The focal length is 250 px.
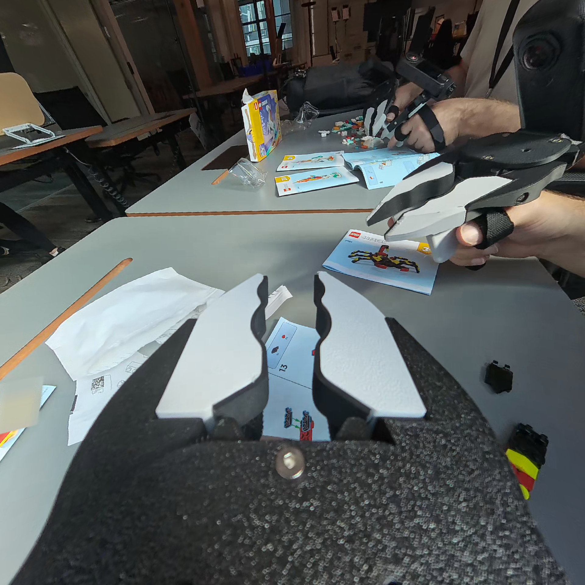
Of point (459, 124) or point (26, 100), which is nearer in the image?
point (459, 124)

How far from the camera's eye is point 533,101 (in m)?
0.19

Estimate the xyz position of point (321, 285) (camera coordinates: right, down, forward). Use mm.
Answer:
(13, -3, 114)

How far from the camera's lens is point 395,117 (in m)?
0.58

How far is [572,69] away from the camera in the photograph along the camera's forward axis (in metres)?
0.16

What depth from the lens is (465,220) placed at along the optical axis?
0.615ft

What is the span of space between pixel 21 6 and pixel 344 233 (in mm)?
5276

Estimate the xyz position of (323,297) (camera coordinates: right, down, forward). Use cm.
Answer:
(1.3, 0.2, 10.4)

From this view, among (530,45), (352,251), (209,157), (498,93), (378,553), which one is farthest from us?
(209,157)

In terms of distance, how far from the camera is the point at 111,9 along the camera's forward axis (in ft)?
13.01

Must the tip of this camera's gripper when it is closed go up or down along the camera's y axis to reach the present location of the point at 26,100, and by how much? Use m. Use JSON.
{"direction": "up", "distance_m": 1.054}

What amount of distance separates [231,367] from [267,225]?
400mm

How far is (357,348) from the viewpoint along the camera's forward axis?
8.0 centimetres

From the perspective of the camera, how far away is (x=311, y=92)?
40.57 inches

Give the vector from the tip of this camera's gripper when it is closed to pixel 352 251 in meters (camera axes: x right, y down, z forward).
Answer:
(0.086, -0.049, 0.208)

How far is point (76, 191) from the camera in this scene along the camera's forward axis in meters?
3.27

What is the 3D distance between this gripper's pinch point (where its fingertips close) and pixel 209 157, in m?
0.86

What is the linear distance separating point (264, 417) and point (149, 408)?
0.16 m

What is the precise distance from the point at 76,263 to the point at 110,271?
0.300 ft

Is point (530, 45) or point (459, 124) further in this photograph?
point (459, 124)

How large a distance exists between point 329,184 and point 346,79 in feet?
2.65

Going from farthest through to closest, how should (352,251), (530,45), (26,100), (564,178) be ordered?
(26,100) → (564,178) → (352,251) → (530,45)

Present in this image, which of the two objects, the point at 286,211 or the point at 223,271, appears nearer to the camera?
the point at 223,271

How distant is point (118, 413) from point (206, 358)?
0.080 feet

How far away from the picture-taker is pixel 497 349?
22.1cm

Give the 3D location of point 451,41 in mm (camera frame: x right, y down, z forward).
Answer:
(2431, -3846, 3762)

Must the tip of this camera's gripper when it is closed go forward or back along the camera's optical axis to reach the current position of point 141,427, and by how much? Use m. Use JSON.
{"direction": "back", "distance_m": 0.085}
